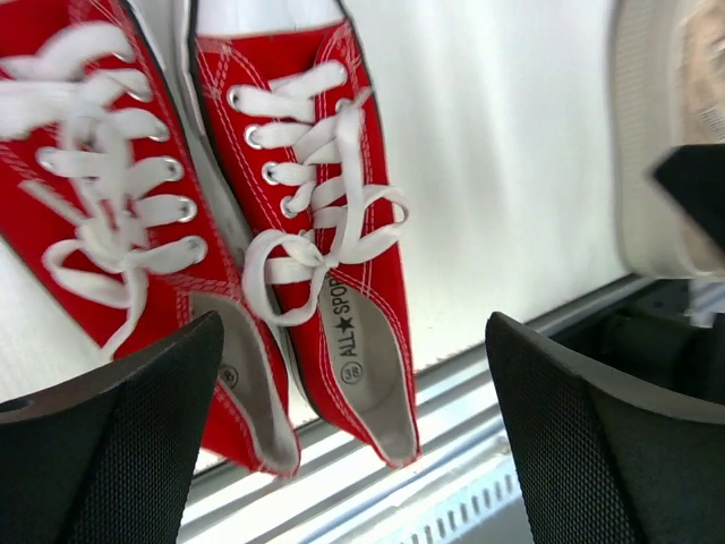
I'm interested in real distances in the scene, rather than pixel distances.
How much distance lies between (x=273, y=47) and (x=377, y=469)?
25.3 centimetres

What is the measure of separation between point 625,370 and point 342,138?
11.06 inches

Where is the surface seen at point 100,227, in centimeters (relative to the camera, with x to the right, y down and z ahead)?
(-8.9, -1.6, 14.8)

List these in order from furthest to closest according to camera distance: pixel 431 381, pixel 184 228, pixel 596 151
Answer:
pixel 596 151
pixel 431 381
pixel 184 228

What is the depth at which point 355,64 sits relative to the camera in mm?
203

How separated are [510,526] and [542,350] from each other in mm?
322

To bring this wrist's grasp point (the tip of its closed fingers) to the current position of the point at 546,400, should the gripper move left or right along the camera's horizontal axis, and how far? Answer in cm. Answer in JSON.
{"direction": "right", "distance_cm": 4.7}

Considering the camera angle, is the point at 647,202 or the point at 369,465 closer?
the point at 369,465

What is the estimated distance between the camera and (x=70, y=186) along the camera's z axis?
6.25 inches

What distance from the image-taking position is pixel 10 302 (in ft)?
0.63

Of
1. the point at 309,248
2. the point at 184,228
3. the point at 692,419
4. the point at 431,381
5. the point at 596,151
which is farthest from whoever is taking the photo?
the point at 596,151

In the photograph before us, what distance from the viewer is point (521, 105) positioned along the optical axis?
0.30 m

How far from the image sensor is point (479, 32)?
0.27 metres

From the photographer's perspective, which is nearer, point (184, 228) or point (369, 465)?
point (184, 228)

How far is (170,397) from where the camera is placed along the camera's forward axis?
107 millimetres

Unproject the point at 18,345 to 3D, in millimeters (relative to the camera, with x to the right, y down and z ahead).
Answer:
(-154, 32, 196)

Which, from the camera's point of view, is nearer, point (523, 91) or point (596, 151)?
point (523, 91)

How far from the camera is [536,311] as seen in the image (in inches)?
13.13

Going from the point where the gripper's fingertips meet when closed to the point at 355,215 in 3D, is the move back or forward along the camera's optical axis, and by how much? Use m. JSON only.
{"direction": "forward", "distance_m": 0.038}

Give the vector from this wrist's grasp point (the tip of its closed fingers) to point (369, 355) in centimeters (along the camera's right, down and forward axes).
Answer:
(0.7, 2.6, 9.2)

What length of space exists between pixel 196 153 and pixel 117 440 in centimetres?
15.8

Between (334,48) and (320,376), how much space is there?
0.15 meters

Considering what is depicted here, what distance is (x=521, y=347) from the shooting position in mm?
121

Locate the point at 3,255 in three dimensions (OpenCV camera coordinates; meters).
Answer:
(-0.154, -0.008, 0.189)

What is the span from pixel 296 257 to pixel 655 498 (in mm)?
142

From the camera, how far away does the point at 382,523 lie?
0.30 metres

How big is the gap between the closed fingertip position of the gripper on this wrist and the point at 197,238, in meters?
0.06
